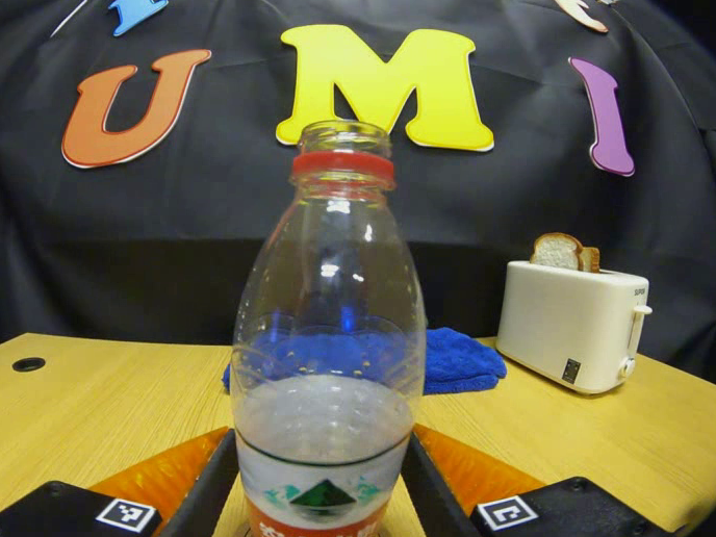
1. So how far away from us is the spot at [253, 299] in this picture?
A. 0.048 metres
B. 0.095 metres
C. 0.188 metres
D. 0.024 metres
B
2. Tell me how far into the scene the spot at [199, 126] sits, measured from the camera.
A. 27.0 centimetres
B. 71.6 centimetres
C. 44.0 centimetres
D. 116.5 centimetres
C
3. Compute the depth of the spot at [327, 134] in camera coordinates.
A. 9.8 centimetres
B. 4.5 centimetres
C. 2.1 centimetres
A
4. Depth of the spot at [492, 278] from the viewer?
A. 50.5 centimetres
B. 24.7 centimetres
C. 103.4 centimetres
A
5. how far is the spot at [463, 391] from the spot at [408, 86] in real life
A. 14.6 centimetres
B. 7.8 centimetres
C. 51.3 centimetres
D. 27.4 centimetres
C
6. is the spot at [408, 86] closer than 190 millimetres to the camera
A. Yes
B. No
B
